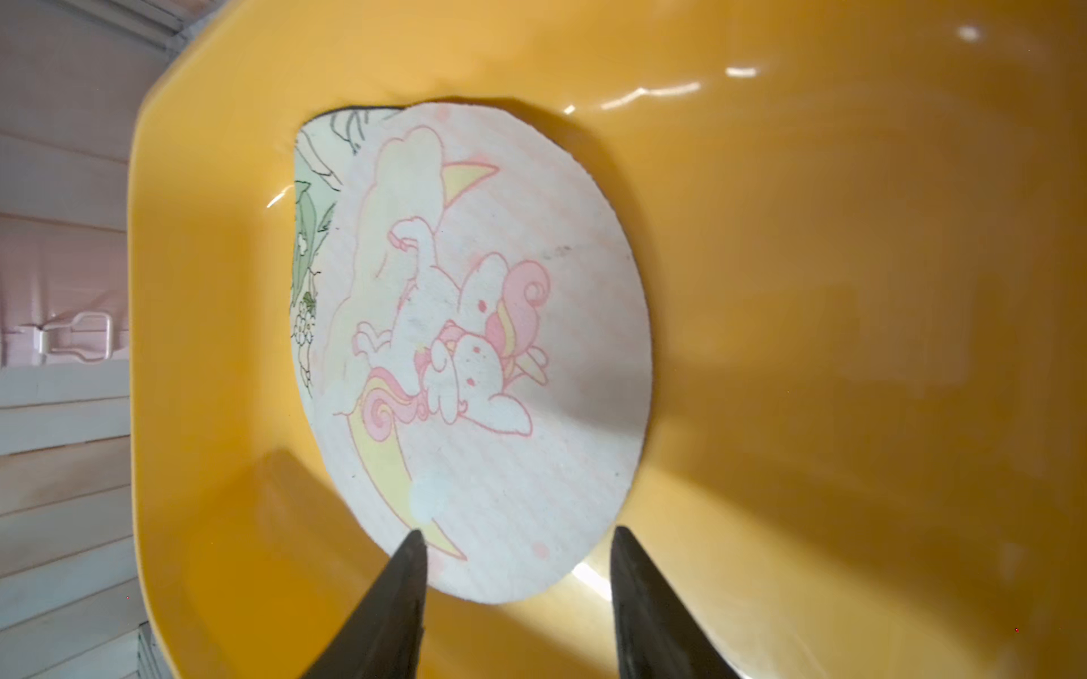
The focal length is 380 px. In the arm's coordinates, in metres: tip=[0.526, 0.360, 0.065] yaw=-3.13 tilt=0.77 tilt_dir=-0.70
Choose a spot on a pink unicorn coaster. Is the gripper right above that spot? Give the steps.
Pink unicorn coaster: pixel (481, 385)
Going straight down, the gripper lands at: (581, 510)
Error right in the picture: about -0.036 m
Error up in the picture: about 0.034 m
Picture right, in the arm's axes = (cos(yaw), sin(yaw)) = (cos(-3.13), sin(-3.13)) = (-1.000, -0.012)
Picture up, in the arm's axes = (-sin(yaw), cos(yaw)) = (0.012, -1.000)
Move = error right * picture right + error up * picture up = -0.036 * (-1.000, -0.012) + 0.034 * (0.012, -1.000) = (0.036, -0.034) m
Target = tip + move = (0.526, 0.360) + (0.036, -0.034) = (0.562, 0.326) m
Length of the move = sqrt(0.036^2 + (-0.034)^2) = 0.050 m
Lined up (within 0.02 m)? 0.050 >= 0.02, so no
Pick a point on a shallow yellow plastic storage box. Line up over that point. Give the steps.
Shallow yellow plastic storage box: pixel (832, 159)
Going straight down, the gripper lands at: (581, 510)
Error right in the picture: about 0.062 m
Error up in the picture: about 0.088 m
Picture right, in the arm's axes = (cos(yaw), sin(yaw)) = (cos(-3.13), sin(-3.13)) = (-1.000, -0.012)
Picture up, in the arm's axes = (-sin(yaw), cos(yaw)) = (0.012, -1.000)
Move = error right * picture right + error up * picture up = 0.062 * (-1.000, -0.012) + 0.088 * (0.012, -1.000) = (-0.061, -0.089) m
Target = tip + move = (0.526, 0.360) + (-0.061, -0.089) = (0.465, 0.271) m
Length of the move = sqrt((-0.061)^2 + (-0.089)^2) = 0.108 m
Lined up before moving (within 0.02 m)? 0.108 >= 0.02, so no
